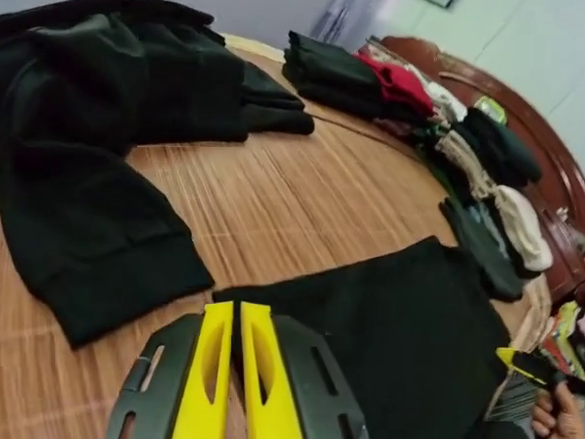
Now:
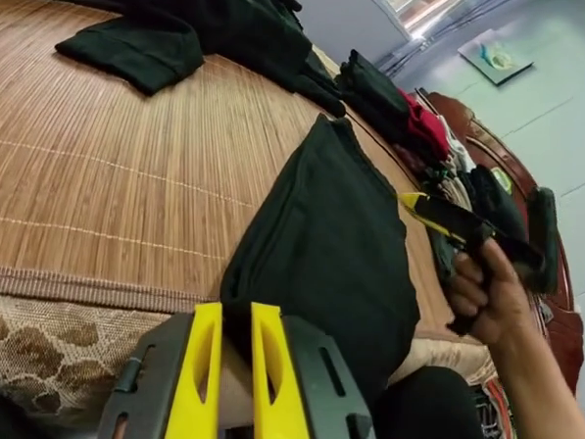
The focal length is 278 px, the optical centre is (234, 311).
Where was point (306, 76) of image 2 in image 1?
[251, 105]
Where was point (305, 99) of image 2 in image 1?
[261, 136]
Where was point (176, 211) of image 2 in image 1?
out of view
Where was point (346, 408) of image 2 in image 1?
on the gripper
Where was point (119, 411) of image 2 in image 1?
on the gripper
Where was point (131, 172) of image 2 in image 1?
out of view
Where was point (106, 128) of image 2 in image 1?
out of view
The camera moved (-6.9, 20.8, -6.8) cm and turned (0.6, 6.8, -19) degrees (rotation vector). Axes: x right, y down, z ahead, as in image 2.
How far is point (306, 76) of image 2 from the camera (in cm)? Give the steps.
Match in image 1: (251, 105)
Lens distortion: too large to triangulate
Estimated depth ≈ 50.7 cm
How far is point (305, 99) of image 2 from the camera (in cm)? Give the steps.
Match in image 1: (261, 136)
Lens distortion: too large to triangulate
Estimated depth ≈ 52.3 cm
